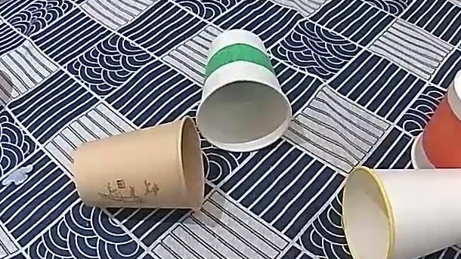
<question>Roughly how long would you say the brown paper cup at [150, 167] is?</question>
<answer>About 0.098 metres</answer>
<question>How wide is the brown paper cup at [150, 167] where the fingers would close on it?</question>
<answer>About 0.054 metres</answer>
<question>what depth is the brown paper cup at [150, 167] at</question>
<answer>About 0.306 metres</answer>
